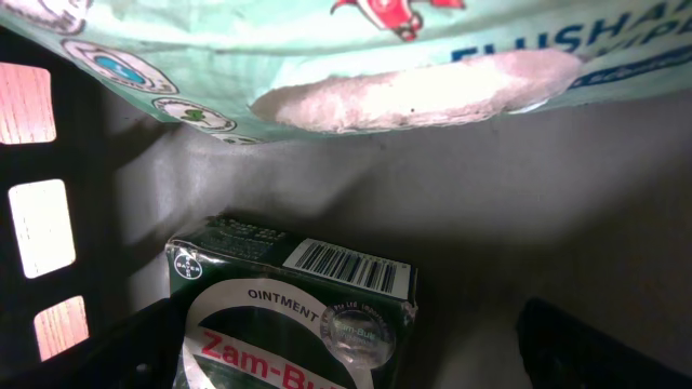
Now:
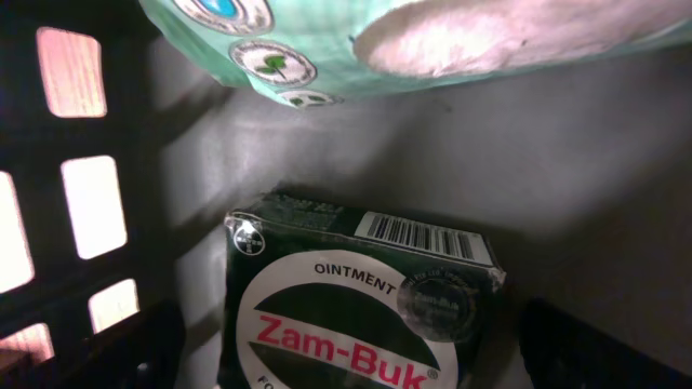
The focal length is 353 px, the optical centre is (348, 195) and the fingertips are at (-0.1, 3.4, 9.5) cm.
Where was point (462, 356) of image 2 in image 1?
[377, 381]
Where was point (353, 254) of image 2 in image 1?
[280, 283]
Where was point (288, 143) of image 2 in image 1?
[236, 170]
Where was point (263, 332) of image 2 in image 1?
[206, 346]
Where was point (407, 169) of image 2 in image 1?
[345, 199]
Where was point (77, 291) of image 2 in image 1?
[21, 309]
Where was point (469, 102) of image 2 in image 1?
[402, 142]
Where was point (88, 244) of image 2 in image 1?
[34, 264]
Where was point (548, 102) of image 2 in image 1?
[475, 145]
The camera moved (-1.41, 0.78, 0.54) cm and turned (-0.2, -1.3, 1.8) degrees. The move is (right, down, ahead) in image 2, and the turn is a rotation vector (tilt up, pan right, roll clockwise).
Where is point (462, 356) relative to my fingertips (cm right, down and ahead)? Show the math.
In image 1: (377, 381)
Lens distortion: small
With the camera's turn undone = (377, 381) rotated by (0.2, 1.3, -1.8) degrees = (391, 379)
Disparity in x = 391 - 462 = -71 px
Pixels from centre = 391 - 348 = 43 px
Depth = (focal length * move right - pixels from centre * move ahead) / disparity = (353 * (-1.41) - 43 * 0.54) / (-71) = (-497.73 - 23.22) / (-71) = -520.95 / (-71) = 7.3 cm
Right of the camera = (x - centre x) * depth / focal length = (462 - 348) * 7.3 / 353 = 2.4 cm
Down from the camera = (y - centre y) * depth / focal length = (356 - 195) * 7.3 / 353 = 3.3 cm
Offset = (right, down, depth) - fingertips = (2.4, 3.3, 7.3) - (-0.1, 3.4, 9.5) = (2.5, -0.1, -2.2) cm
Between the fingers? maybe
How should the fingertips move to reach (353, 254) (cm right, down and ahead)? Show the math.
In image 1: (280, 283)
Lens distortion: small
With the camera's turn undone = (280, 283) rotated by (0.2, 1.3, -1.8) degrees = (291, 283)
Disparity in x = 291 - 353 = -62 px
Pixels from centre = 291 - 348 = -57 px
Depth = (focal length * move right - pixels from centre * move ahead) / disparity = (353 * (-1.41) - (-57) * 0.54) / (-62) = (-497.73 - (-30.78)) / (-62) = -466.95 / (-62) = 7.5 cm
Right of the camera = (x - centre x) * depth / focal length = (353 - 348) * 7.5 / 353 = 0.1 cm
Down from the camera = (y - centre y) * depth / focal length = (254 - 195) * 7.5 / 353 = 1.3 cm
Offset = (right, down, depth) - fingertips = (0.1, 1.3, 7.5) - (-0.1, 3.4, 9.5) = (0.2, -2.1, -2.0) cm
Between the fingers? no
